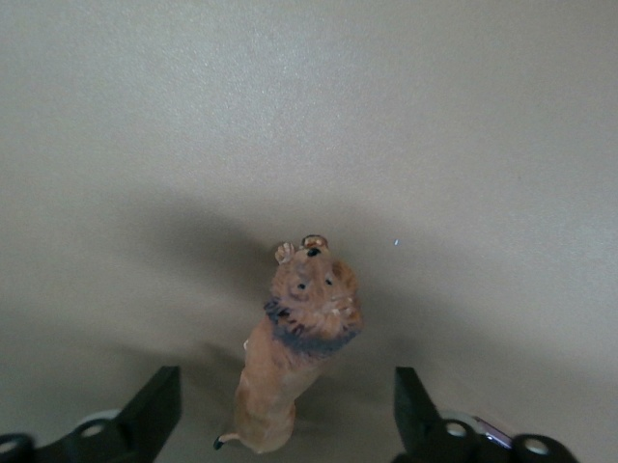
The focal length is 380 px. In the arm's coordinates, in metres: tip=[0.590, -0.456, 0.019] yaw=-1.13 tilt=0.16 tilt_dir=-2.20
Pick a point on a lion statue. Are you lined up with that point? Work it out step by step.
Lion statue: at (297, 338)
Spot straight below the gripper: (288, 377)
Offset right in the picture: about 0.003 m
Offset up in the picture: about 0.037 m
Picture right, in the arm's axes = (cos(yaw), sin(yaw)) = (cos(-1.13), sin(-1.13)) = (0.427, -0.904)
Picture up, in the arm's axes = (-sin(yaw), cos(yaw)) = (0.904, 0.427)
Move = offset right * picture right + offset up * picture up = 0.003 * (0.427, -0.904) + 0.037 * (0.904, 0.427) = (0.035, 0.013) m
New position = tip + move = (0.590, -0.456) + (0.035, 0.013) = (0.625, -0.443) m
Distance to move = sqrt(0.035^2 + 0.013^2) = 0.037 m
Lined up (within 0.02 m)? 0.037 >= 0.02, so no
